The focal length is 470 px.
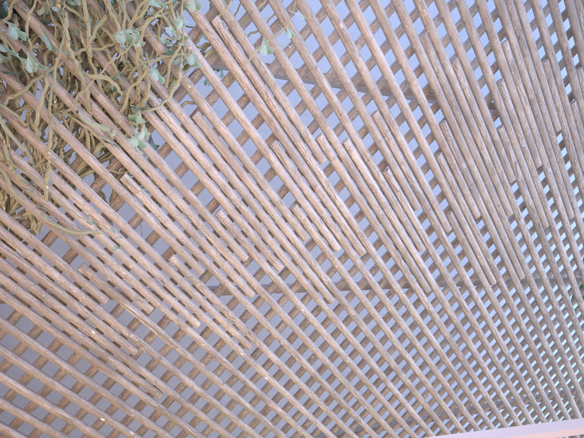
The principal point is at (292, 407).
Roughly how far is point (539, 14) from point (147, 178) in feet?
5.77

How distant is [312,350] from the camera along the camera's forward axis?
211 centimetres

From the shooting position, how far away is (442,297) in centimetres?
230

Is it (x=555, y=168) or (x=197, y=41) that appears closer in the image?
(x=197, y=41)

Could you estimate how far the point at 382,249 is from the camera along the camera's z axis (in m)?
3.41

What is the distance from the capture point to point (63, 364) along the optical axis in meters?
1.69

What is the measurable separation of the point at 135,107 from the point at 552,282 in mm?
2339

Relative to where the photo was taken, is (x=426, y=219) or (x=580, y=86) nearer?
(x=580, y=86)

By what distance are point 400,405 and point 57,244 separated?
2.19 m

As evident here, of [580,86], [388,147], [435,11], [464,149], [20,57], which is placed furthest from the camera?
[435,11]

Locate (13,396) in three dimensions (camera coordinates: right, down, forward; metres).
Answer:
(-1.02, -0.04, 1.72)

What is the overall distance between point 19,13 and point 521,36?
6.11ft

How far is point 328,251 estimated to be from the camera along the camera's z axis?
6.38 feet

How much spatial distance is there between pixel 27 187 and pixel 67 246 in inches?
57.4

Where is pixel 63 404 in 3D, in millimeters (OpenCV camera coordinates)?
(-878, -14, 1799)

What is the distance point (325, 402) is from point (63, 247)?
1.83 metres

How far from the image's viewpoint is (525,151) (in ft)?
7.10

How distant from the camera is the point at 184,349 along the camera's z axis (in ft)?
6.10

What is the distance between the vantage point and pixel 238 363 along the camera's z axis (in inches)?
135

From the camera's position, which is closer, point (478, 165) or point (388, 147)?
point (388, 147)

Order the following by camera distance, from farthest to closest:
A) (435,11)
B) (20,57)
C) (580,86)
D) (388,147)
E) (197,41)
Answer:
(435,11) > (580,86) > (388,147) > (197,41) > (20,57)

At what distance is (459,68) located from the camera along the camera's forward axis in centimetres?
187

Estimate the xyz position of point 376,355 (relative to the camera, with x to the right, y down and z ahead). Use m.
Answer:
(0.68, -0.42, 3.76)
